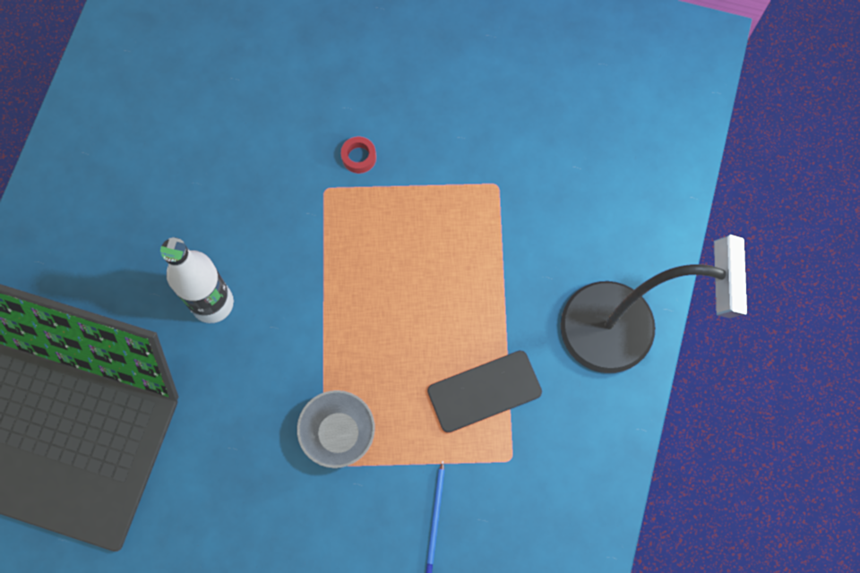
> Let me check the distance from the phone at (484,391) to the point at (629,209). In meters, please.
0.34 m.
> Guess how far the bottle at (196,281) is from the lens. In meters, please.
1.30 m.
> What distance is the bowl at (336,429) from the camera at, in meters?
1.40 m.
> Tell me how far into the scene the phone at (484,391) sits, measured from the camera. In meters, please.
1.41 m.
